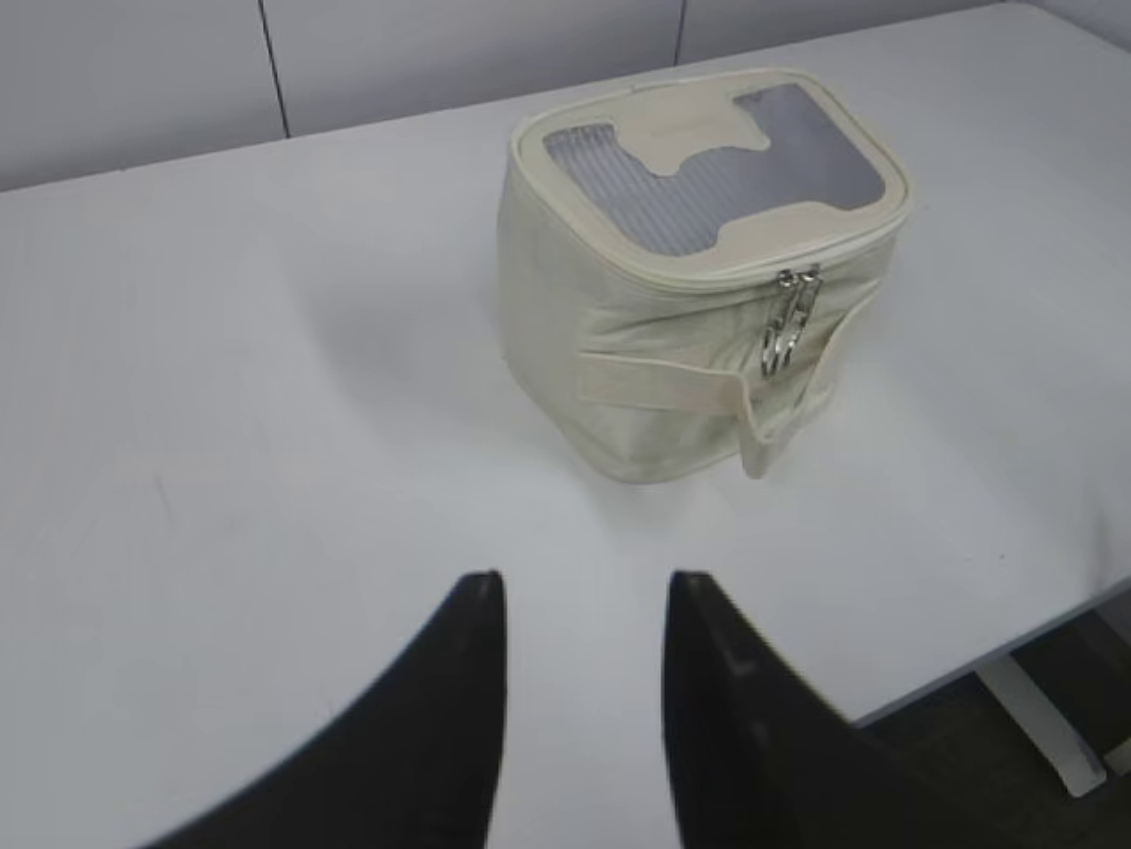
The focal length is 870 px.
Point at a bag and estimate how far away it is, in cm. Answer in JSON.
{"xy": [698, 285], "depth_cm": 36.2}
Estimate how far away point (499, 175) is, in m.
0.68
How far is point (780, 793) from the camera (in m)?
0.07
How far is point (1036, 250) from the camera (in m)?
0.64
